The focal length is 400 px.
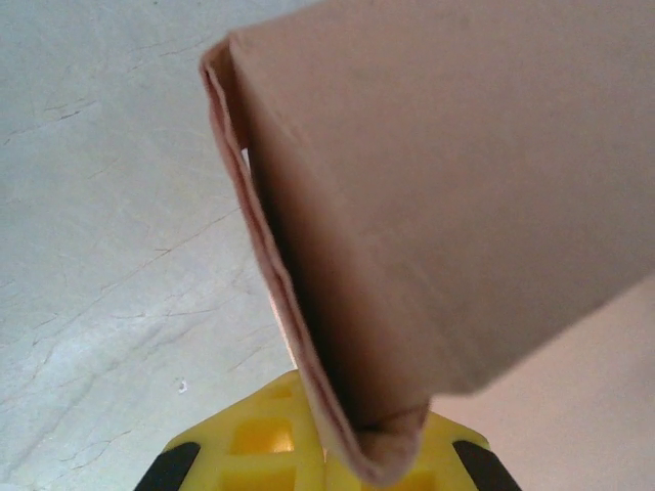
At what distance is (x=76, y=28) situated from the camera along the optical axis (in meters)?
0.168

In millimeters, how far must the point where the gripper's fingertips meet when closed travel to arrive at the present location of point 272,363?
212

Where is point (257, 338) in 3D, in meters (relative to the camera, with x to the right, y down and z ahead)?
(-0.045, 0.063, 0.279)

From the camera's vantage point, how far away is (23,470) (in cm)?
20.9

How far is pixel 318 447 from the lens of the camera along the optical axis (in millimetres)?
62

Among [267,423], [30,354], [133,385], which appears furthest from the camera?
[133,385]

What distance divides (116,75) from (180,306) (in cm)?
12.6

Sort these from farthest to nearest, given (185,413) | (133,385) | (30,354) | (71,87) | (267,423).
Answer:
(185,413) → (133,385) → (30,354) → (71,87) → (267,423)

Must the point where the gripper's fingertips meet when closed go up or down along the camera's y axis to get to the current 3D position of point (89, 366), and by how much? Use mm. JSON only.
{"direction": "down", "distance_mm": 29}

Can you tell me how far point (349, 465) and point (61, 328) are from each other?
0.197 m

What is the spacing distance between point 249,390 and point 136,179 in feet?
0.551

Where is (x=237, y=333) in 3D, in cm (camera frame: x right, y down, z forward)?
(-5.6, 5.8, 26.8)

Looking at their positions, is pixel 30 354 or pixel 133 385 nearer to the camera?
pixel 30 354

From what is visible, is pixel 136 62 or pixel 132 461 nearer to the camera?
pixel 136 62

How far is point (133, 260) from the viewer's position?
211mm

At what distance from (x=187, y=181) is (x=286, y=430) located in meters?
0.174

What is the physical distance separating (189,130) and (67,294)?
10.2 centimetres

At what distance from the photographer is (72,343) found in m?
0.205

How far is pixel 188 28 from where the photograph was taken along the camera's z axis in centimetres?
19.4

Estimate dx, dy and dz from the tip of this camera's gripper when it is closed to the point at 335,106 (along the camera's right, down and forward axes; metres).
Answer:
(0.001, -0.053, -0.043)

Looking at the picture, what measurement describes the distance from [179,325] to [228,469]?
196 millimetres

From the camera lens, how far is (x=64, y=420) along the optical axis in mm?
215

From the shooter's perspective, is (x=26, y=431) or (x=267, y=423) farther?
(x=26, y=431)

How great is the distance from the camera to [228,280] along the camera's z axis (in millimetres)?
251

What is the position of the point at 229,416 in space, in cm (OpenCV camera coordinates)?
(-1.6, 3.0, 7.1)

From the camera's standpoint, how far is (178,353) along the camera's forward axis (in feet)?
0.802

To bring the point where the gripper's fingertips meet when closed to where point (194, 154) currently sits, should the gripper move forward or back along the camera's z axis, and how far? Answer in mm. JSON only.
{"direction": "forward", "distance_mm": 122}
